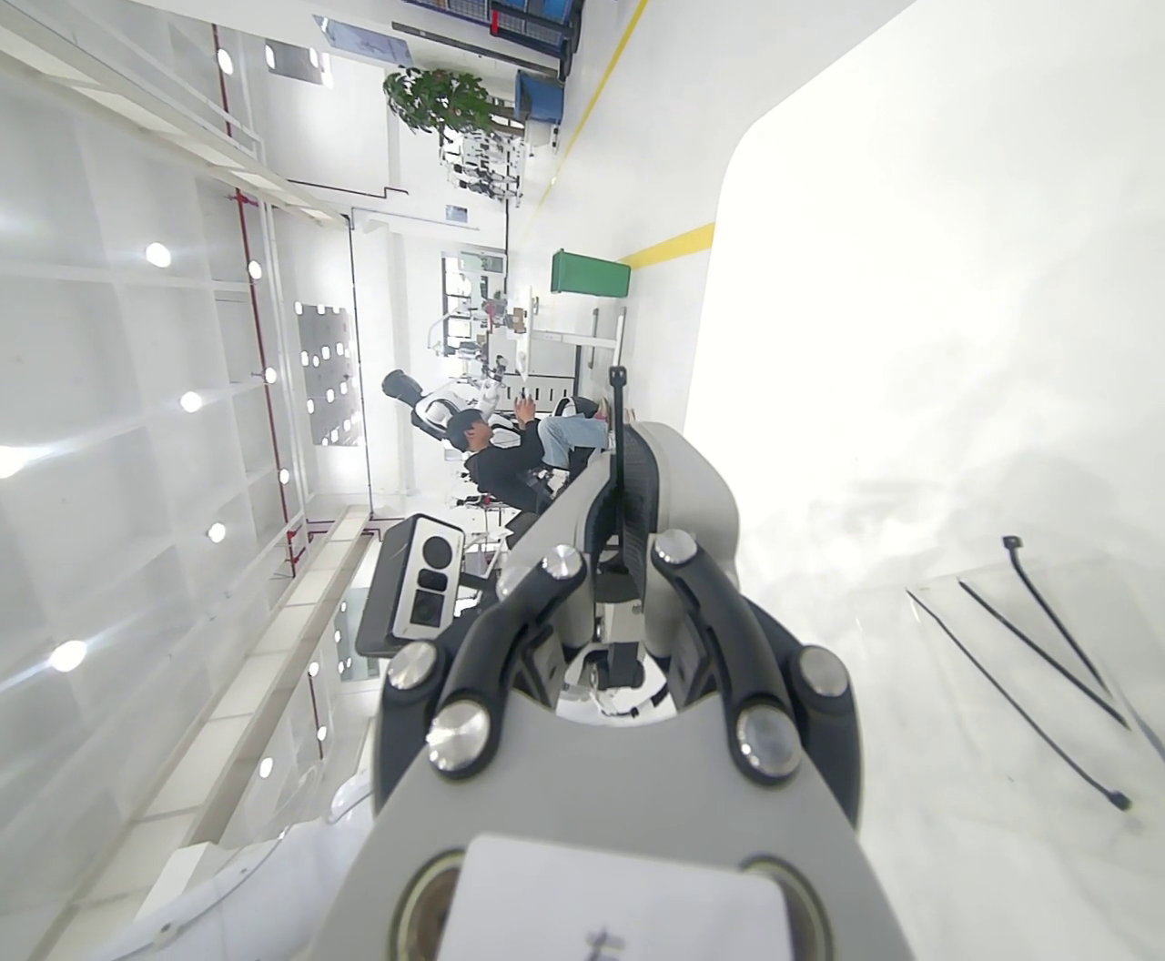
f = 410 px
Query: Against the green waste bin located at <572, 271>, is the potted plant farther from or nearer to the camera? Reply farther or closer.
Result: farther
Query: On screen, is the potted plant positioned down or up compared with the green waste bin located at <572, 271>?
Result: up
